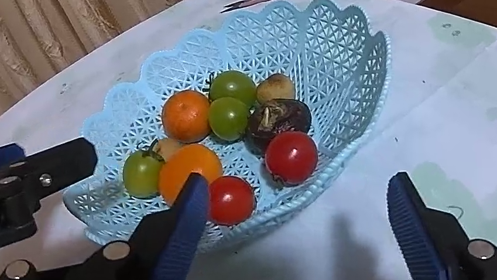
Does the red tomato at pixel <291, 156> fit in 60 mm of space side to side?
yes

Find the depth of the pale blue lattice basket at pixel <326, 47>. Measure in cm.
approximately 25.3 cm

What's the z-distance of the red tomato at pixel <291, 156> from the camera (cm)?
approximately 18.6 cm

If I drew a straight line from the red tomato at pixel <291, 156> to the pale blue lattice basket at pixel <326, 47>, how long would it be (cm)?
approximately 9.6 cm

